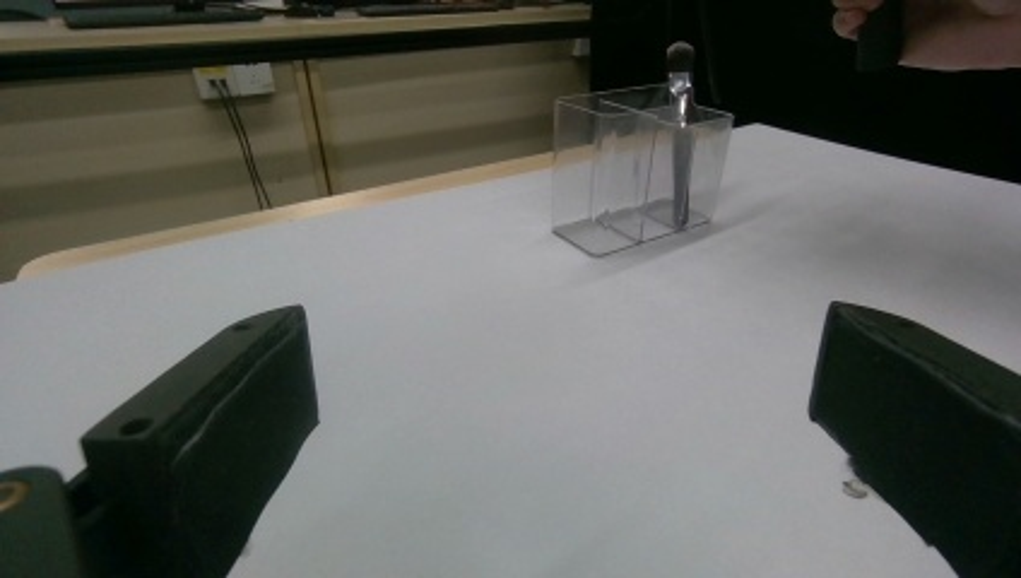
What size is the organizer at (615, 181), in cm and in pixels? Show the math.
True size: about 12.9 cm
Opposite edges: (555, 169), (721, 169)
Apparent size = 721 - 555 = 166 px
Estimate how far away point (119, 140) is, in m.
1.19
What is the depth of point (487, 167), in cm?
61.4
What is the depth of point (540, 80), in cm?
174.9
